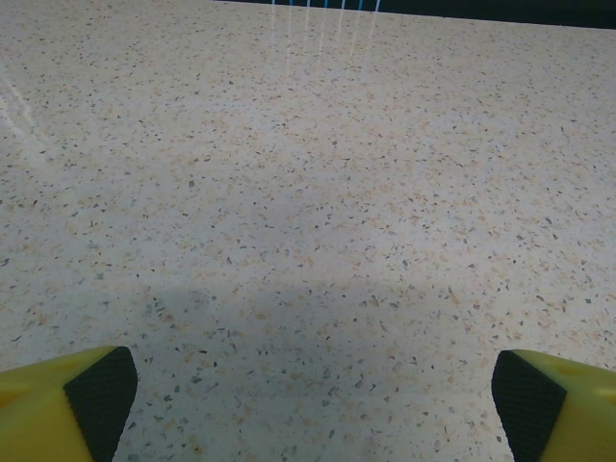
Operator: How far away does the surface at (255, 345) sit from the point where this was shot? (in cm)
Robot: 16.3
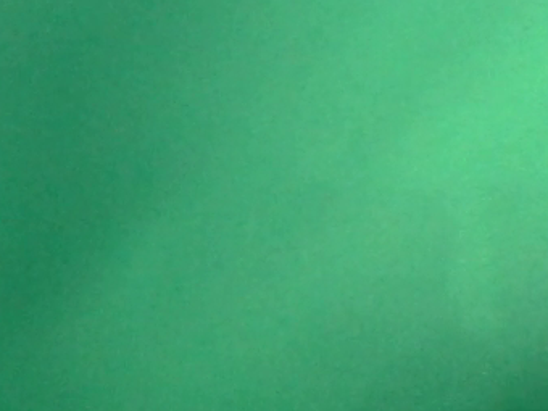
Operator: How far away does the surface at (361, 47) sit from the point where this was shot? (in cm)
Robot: 9.9
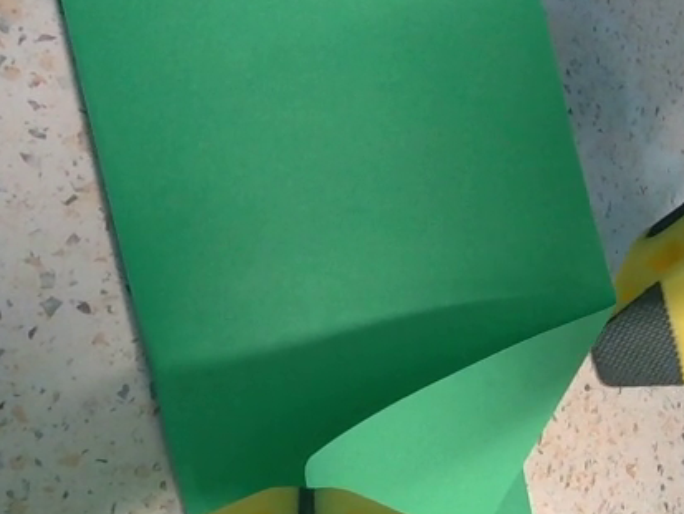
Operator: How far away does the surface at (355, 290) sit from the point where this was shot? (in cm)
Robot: 12.4
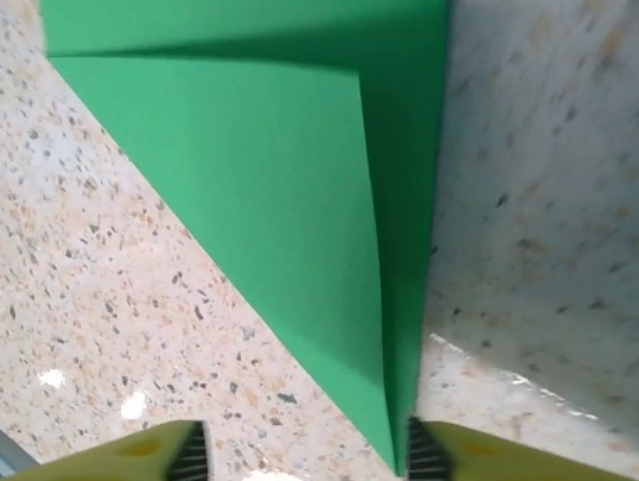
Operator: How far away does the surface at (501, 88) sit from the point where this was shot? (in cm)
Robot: 10.0
